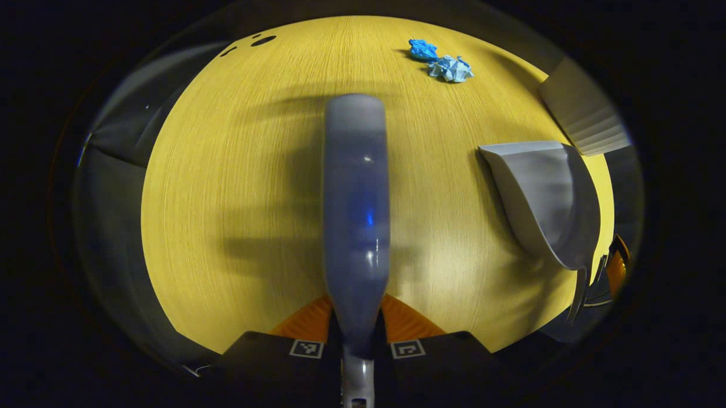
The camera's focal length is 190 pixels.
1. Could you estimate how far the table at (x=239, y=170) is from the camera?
About 15.3 cm
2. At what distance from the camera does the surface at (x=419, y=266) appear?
About 14.5 cm
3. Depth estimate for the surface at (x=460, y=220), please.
About 14.9 cm
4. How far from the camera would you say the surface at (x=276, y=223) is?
About 14.7 cm
